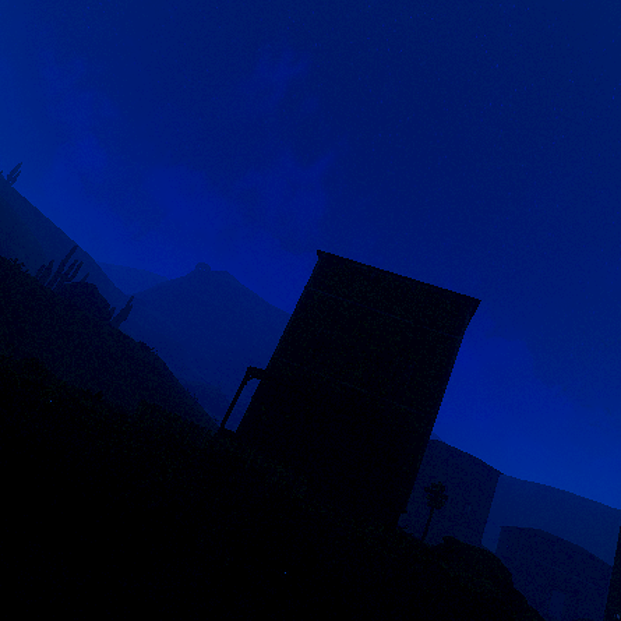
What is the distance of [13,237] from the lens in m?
58.0

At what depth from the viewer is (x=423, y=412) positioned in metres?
19.8

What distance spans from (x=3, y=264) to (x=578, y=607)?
53.7 meters

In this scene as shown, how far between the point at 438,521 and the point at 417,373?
29122mm

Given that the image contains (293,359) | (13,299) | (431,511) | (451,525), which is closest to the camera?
(293,359)

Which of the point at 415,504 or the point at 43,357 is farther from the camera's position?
the point at 415,504

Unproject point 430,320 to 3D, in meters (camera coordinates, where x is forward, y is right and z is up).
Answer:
(21.47, 5.79, -0.50)

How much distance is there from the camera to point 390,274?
73.9 feet

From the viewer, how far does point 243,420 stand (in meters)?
20.6

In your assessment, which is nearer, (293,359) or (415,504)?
(293,359)

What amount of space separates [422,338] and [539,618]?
11.6 metres

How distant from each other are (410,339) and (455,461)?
2884 centimetres

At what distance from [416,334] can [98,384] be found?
2170 centimetres

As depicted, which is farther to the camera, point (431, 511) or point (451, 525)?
point (451, 525)

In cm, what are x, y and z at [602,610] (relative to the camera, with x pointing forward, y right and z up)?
(4057, 2677, -2755)

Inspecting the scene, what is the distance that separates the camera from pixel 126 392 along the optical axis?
31.4 m

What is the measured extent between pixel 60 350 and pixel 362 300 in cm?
2064

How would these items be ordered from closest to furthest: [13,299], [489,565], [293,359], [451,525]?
1. [489,565]
2. [293,359]
3. [13,299]
4. [451,525]

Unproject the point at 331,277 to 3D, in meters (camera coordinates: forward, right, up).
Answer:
(23.12, 1.11, 1.69)

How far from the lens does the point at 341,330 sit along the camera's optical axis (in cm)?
2185

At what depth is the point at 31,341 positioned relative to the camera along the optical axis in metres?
26.9

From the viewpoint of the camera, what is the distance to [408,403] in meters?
20.0

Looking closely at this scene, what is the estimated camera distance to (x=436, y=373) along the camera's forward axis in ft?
67.0
